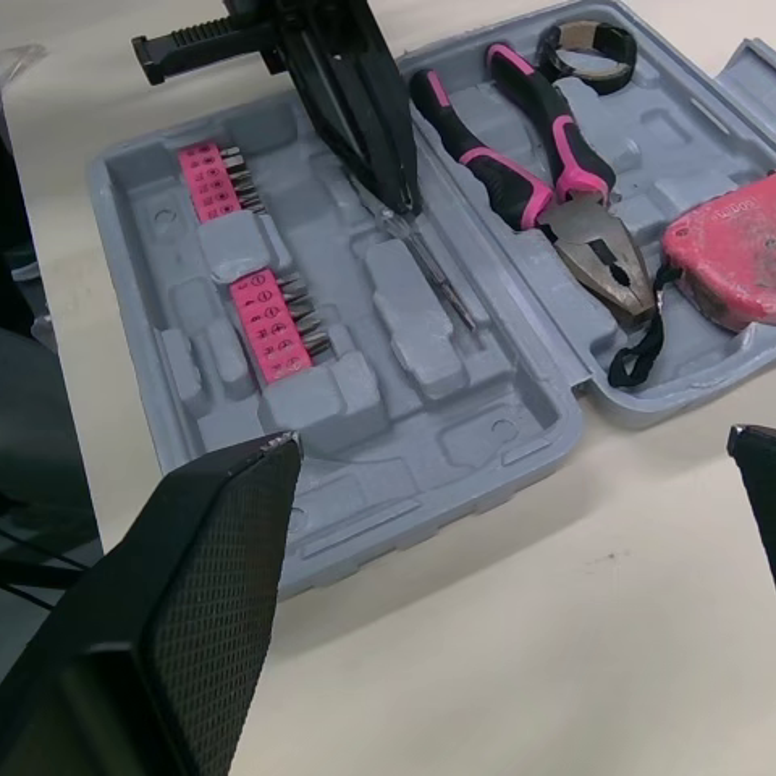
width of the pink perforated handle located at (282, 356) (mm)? 15
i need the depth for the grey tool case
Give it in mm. 205
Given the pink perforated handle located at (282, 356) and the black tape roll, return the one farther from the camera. black tape roll
